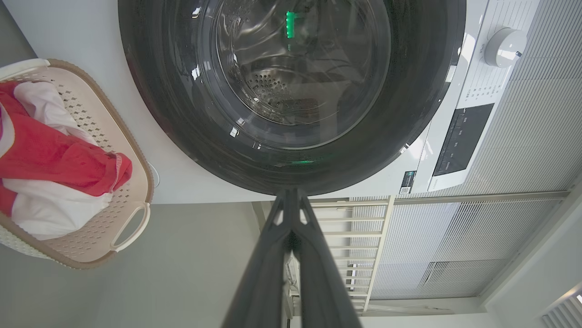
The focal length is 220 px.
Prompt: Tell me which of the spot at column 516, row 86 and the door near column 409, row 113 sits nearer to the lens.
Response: door near column 409, row 113

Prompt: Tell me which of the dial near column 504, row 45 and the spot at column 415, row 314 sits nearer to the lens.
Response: dial near column 504, row 45

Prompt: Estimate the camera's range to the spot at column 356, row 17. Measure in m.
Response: 0.316

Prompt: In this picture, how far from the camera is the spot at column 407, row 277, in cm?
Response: 218.9

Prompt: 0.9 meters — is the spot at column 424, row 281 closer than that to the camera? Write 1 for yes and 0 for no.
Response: 0

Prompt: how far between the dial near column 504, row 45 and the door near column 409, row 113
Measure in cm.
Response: 16.7

